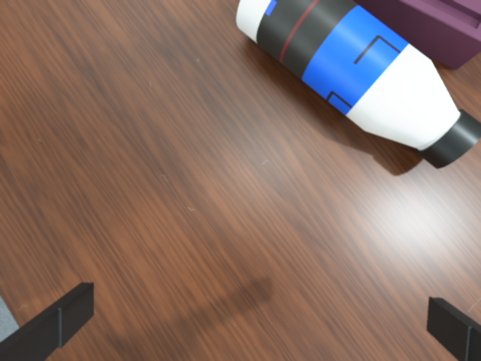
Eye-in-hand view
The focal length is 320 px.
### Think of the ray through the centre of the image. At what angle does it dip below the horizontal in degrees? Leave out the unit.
81

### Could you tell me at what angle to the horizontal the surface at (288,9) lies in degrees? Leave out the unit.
29

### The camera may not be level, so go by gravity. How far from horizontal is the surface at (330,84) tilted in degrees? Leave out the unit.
72

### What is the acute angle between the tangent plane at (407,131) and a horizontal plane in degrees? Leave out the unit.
65

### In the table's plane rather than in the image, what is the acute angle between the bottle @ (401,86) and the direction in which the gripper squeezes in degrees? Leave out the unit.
40

